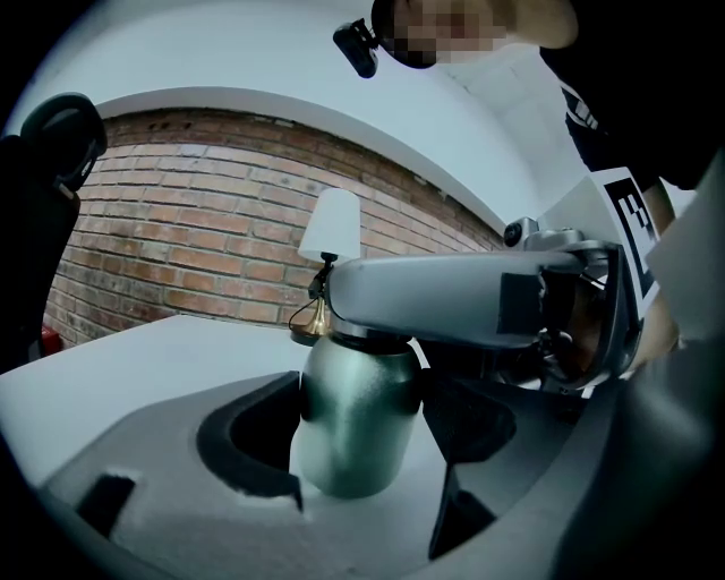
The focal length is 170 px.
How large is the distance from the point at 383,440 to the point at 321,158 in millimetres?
711

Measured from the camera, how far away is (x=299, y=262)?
49.2 centimetres

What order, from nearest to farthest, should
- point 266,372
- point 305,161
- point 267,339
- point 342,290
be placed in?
point 342,290, point 266,372, point 267,339, point 305,161

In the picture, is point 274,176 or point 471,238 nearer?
point 274,176

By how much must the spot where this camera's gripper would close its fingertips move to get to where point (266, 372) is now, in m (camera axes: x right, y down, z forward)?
(-0.153, 0.072, 0.115)

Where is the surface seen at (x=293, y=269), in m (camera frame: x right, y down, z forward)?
(-0.203, -0.060, 0.485)

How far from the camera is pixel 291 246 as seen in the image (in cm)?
48.1

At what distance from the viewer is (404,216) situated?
2.172ft

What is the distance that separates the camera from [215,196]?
0.38 m

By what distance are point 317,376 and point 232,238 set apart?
518 mm

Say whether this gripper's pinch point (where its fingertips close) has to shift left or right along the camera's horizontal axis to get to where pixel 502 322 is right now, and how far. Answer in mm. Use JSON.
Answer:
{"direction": "right", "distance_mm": 33}

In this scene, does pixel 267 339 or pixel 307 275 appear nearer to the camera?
pixel 267 339

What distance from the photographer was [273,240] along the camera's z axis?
45.7 cm

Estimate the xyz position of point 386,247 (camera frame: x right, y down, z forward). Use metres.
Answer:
(0.090, -0.156, 0.624)

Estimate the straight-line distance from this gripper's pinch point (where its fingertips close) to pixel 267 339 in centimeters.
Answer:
33.9

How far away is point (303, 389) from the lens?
74 millimetres

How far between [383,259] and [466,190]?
894 mm

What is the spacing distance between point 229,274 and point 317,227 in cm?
28.9

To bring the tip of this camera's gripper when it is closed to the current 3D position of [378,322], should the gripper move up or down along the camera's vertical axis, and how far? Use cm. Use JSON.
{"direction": "up", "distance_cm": 4.2}

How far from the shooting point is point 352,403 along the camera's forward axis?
0.06 metres

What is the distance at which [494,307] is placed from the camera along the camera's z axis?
4.2cm

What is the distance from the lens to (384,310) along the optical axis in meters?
0.06

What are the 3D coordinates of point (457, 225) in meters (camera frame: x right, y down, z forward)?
(0.502, -0.338, 0.814)

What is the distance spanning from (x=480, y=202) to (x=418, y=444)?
99.4 centimetres

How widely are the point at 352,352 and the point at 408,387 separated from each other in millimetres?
30

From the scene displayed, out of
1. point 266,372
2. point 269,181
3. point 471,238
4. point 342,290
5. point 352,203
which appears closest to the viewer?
point 342,290
